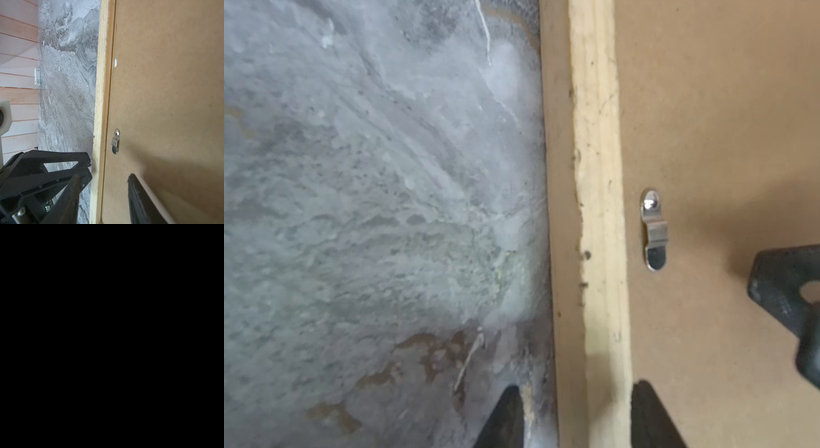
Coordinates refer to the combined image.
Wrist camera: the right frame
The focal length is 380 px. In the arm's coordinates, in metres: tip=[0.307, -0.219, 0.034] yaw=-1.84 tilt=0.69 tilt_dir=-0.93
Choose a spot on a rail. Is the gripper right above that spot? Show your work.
Rail: pixel (590, 74)
Going straight down, the gripper lands at: (555, 388)
Error right in the image ≈ 0.005 m
Error up in the image ≈ 0.078 m
Image right, in the arm's axes = (cos(yaw), sin(yaw)) = (cos(-1.84), sin(-1.84)) = (-0.266, -0.964)
Image up, in the arm's axes = (-sin(yaw), cos(yaw)) = (0.964, -0.266)
Move = error right · image right + error up · image up = 0.005 · (-0.266, -0.964) + 0.078 · (0.964, -0.266) = (0.074, -0.026) m
Goal = tip + move = (0.307, -0.219) + (0.074, -0.026) = (0.381, -0.245) m
Distance to move = √(0.074² + (-0.026)²) = 0.078 m
Lined up (within 0.02 m)? 0.078 ≥ 0.02, so no
